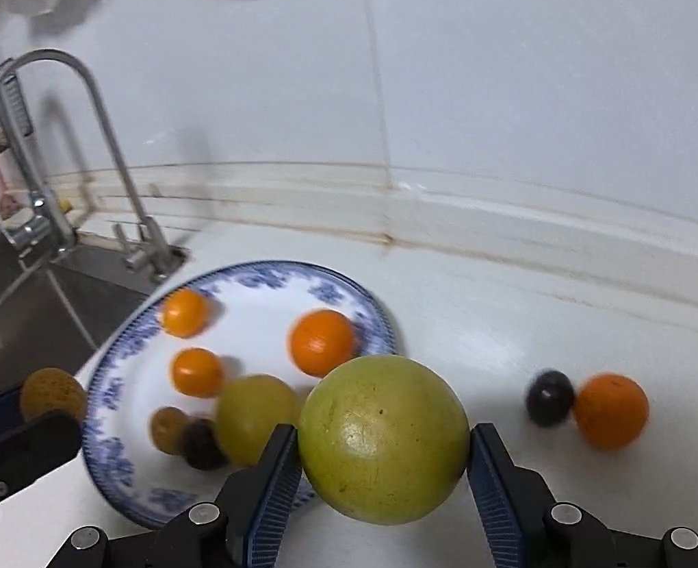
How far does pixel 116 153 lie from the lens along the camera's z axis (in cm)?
33.1

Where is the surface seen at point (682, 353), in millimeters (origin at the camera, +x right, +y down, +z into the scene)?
(223, 42, 216)

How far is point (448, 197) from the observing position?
31.8 centimetres

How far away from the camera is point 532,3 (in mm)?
202

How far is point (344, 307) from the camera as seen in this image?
286 mm

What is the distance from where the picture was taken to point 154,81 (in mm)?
384

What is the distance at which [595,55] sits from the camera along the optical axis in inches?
7.97

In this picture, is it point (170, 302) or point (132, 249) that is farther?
point (132, 249)

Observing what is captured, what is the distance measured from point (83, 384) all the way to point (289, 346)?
0.188m

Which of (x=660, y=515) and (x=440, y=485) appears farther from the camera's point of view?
(x=660, y=515)

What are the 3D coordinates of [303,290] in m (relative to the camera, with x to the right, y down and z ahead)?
(-0.034, 0.004, 0.311)

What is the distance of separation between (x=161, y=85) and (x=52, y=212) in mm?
273

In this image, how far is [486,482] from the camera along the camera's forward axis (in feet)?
0.298

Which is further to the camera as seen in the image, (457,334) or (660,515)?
(457,334)

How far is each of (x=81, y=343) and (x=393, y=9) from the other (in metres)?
0.391

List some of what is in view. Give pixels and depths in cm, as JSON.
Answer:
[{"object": "large yellow-green fruit", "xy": [383, 447], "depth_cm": 9.6}, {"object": "small brown fruit", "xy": [167, 428], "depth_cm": 20.9}, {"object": "orange", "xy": [609, 410], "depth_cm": 16.9}, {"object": "plate", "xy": [131, 482], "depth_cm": 20.0}, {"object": "dark plum", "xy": [548, 398], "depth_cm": 19.2}]

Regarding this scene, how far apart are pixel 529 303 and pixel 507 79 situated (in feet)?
0.511

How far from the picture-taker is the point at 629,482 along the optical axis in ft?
0.534
